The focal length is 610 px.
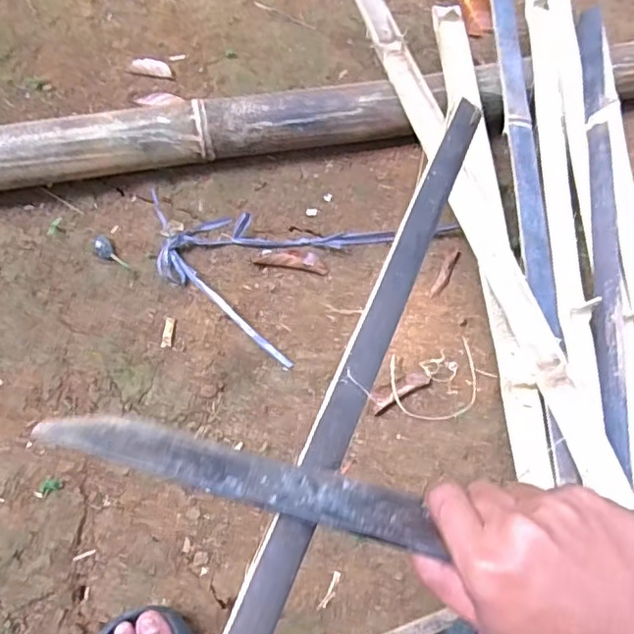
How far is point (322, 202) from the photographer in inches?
33.21

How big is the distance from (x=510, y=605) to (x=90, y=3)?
44.88 inches

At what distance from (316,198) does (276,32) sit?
1.107ft

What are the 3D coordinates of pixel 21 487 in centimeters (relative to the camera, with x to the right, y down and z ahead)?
(-32.3, 18.6, 66.2)

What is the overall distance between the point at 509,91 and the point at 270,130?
0.324 metres

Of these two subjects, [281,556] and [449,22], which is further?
[449,22]

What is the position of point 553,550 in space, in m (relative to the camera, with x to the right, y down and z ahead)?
(0.103, 0.101, 0.264)

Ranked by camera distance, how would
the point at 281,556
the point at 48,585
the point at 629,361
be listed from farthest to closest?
the point at 629,361
the point at 48,585
the point at 281,556

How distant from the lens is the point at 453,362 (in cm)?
73.8

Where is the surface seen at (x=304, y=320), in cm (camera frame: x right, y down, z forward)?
(-1.5, 0.4, 75.8)

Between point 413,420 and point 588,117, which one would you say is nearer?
point 413,420

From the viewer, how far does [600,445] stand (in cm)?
64.6

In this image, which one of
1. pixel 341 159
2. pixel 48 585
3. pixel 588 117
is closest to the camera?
pixel 48 585

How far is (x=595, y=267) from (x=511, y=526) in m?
0.539

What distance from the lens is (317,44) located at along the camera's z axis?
38.38 inches

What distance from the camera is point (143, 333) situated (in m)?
0.747

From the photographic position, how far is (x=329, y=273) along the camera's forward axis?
787 millimetres

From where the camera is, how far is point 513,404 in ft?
2.215

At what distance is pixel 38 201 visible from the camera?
33.26 inches

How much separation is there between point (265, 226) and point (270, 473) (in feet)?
1.773

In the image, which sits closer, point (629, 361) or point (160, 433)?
point (160, 433)

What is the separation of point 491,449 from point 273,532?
44.2 centimetres

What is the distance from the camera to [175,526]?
2.160 ft
